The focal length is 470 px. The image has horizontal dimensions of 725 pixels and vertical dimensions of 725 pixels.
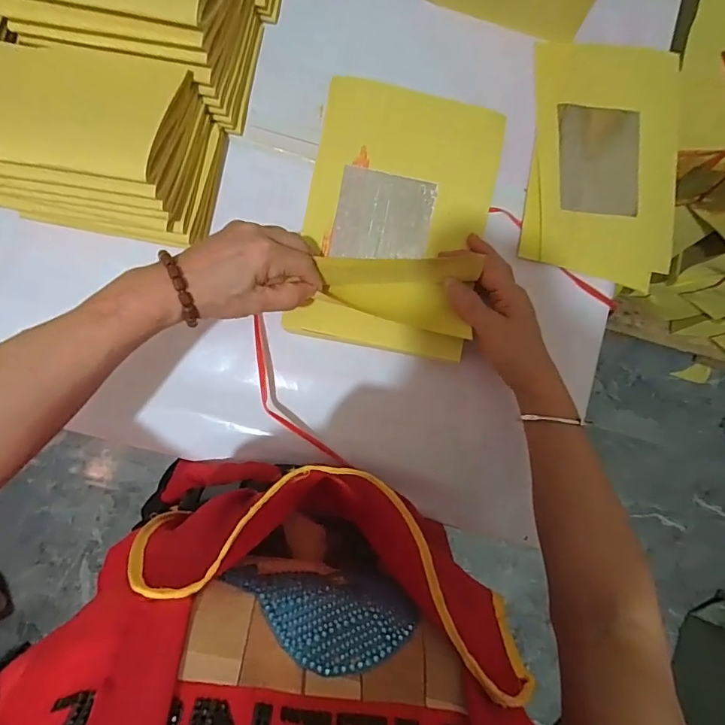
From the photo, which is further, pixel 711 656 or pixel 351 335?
pixel 711 656

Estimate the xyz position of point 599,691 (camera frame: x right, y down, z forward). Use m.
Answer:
(0.141, 0.196, 0.280)

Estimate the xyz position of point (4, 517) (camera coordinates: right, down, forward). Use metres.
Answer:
(-0.975, 0.421, 1.285)

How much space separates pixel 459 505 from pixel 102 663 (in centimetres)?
34.1

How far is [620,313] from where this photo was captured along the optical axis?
1.30m

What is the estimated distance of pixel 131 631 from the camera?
0.591 feet

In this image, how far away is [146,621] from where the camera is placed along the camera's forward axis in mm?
184

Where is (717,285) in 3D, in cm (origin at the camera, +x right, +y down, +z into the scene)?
(76.1, -16.5, 101.1)

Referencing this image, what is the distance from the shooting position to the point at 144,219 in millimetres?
387

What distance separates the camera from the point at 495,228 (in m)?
0.47

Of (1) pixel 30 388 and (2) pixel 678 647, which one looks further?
(2) pixel 678 647

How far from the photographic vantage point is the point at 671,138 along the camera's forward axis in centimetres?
49.0

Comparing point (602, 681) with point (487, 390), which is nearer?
point (602, 681)

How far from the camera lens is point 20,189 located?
0.39 meters

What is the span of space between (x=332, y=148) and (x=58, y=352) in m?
0.27

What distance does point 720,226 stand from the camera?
30.64 inches

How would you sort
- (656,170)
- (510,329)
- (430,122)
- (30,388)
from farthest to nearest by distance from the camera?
(656,170) > (430,122) > (510,329) > (30,388)

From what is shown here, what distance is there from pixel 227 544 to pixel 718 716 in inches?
60.07

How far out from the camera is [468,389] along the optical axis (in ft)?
1.50

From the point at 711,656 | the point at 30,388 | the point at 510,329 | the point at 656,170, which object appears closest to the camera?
the point at 30,388

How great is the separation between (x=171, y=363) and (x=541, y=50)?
19.10 inches

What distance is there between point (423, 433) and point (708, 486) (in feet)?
4.56

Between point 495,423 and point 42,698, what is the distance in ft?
1.23
